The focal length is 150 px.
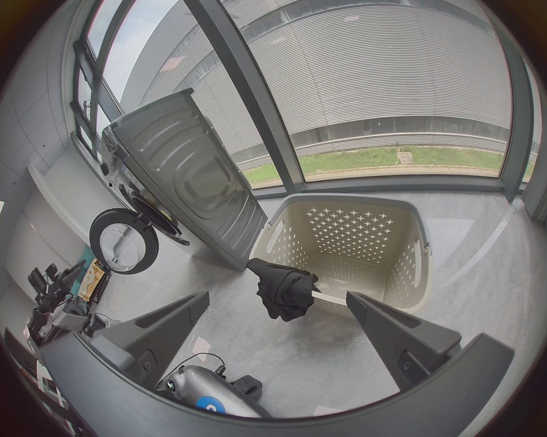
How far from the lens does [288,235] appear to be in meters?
0.49

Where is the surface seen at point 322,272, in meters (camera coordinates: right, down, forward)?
(0.211, 0.234, 0.595)

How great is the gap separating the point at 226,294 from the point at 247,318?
19.0 centimetres

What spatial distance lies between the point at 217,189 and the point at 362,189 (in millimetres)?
791

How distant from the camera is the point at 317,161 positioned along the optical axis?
2.756 feet

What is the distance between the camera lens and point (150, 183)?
0.38 metres

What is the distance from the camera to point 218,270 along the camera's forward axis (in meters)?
0.85

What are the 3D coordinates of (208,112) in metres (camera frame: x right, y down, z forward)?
(-0.406, -0.664, 0.761)

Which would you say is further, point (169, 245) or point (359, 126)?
point (169, 245)

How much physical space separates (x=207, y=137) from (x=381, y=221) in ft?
2.32

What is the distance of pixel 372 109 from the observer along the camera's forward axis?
1.645ft

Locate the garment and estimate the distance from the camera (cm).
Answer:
[282, 288], 28.8 cm

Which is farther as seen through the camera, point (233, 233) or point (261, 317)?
point (233, 233)

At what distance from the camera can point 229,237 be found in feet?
2.18

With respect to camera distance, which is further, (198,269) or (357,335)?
(198,269)

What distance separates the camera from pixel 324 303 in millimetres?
329

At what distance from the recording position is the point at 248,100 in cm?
54.4

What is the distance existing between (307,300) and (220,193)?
53.3cm
